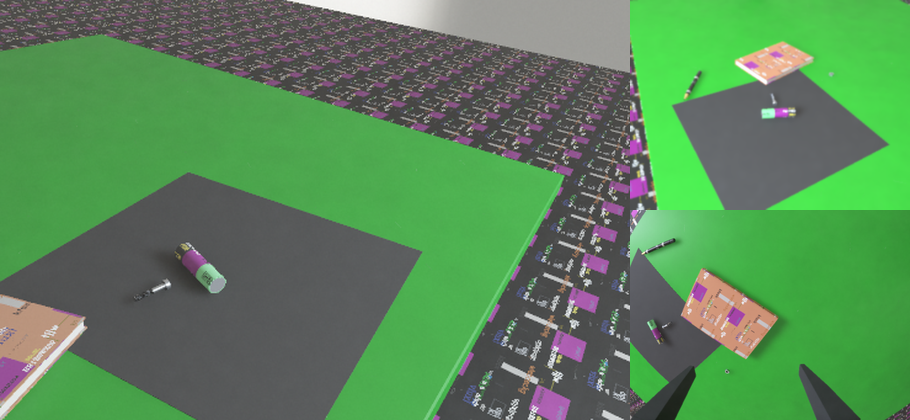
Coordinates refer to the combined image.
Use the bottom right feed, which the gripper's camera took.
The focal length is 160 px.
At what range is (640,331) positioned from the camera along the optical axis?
339 millimetres

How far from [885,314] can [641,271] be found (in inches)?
22.68

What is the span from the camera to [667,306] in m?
0.304

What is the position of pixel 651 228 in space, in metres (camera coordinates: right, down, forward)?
(-0.265, -0.196, 0.240)

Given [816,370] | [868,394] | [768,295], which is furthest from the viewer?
[868,394]

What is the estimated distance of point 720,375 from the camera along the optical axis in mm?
364

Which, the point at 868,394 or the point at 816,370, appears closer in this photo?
the point at 816,370

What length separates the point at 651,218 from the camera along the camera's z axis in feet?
0.758

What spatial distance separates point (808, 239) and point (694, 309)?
254mm

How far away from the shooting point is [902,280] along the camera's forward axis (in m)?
0.249

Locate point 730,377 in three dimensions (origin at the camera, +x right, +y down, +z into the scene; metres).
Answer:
(-0.098, 0.158, 0.362)

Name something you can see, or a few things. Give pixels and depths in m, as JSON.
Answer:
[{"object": "pen", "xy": [659, 246], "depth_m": 0.247}, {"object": "battery", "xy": [655, 331], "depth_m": 0.315}, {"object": "book", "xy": [727, 314], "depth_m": 0.288}]

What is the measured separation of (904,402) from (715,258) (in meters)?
0.806

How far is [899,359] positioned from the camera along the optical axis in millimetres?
319

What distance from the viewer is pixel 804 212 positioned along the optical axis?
22.5 cm

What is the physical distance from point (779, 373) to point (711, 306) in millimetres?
213

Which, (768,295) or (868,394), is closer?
(768,295)

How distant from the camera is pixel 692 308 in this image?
28.9 cm
